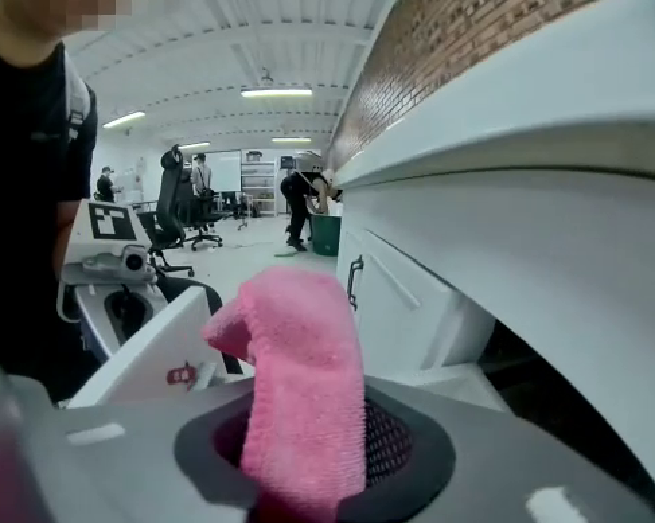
Tell me which of pixel (x=305, y=315) and the cloth seen at (x=300, y=375) is more distant from the lens. Pixel (x=305, y=315).
Identify whichever of pixel (x=213, y=105) and pixel (x=245, y=250) lies farther from the camera. Pixel (x=213, y=105).
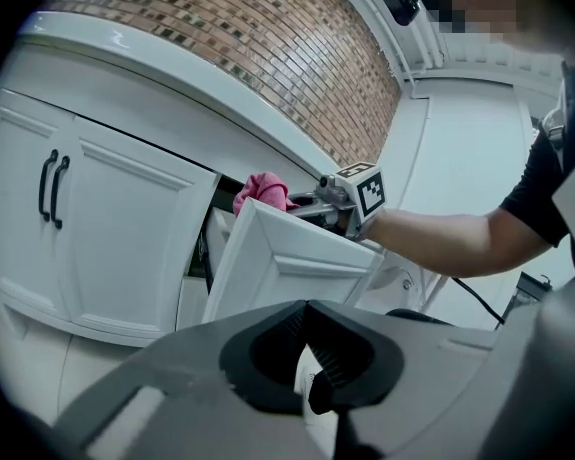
Tell me which of pixel (x=401, y=140) and the cloth seen at (x=261, y=189) is more distant from the lens. Pixel (x=401, y=140).
Identify whichever of pixel (x=282, y=286) and pixel (x=235, y=100) lies farther from the camera. Pixel (x=235, y=100).
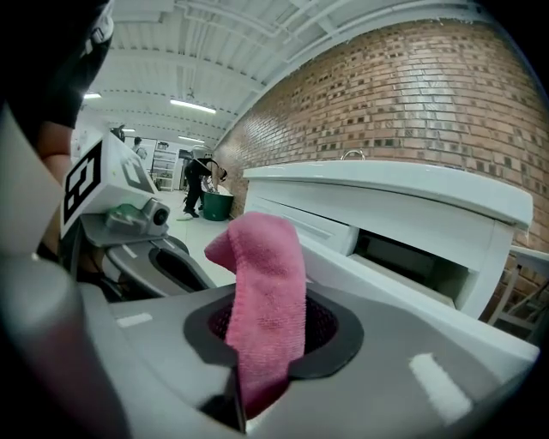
Tell me which of pixel (x=236, y=115) and pixel (x=175, y=181) is more distant from the lens. Pixel (x=175, y=181).
Identify whichever of pixel (x=332, y=195) and pixel (x=298, y=120) lies farther from the camera. Pixel (x=298, y=120).
